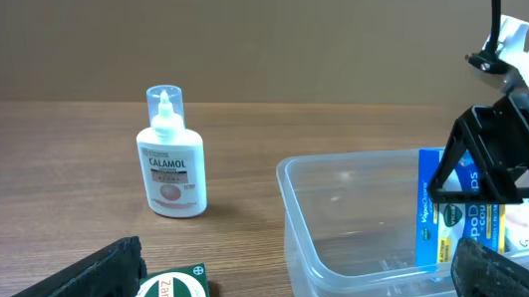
**Jaw opening for the white Calamol bottle?
a. 6 cm
b. 3 cm
c. 4 cm**
a

